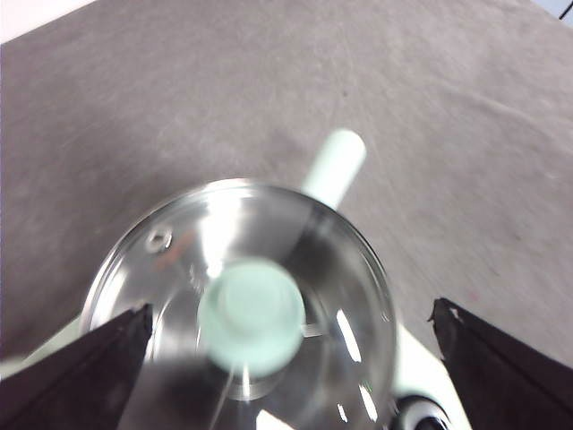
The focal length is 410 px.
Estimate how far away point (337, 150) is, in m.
0.290
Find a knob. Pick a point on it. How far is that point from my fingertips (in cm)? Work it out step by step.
Where the fingertips would meet: pixel (296, 313), depth ≈ 12.3 cm
Knob: pixel (252, 315), depth ≈ 16.8 cm
Ahead = object depth − fingertip depth = 16.8 − 12.3 = 4.5 cm
Right of the fingertips ≈ -1.8 cm
Down from the fingertips ≈ 1.2 cm
Total distance = √(ahead² + right² + down²) = √(4.5² + (-1.8)² + 1.2²) = 5.0 cm
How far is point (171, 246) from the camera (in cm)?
22.8
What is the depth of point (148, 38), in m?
0.469
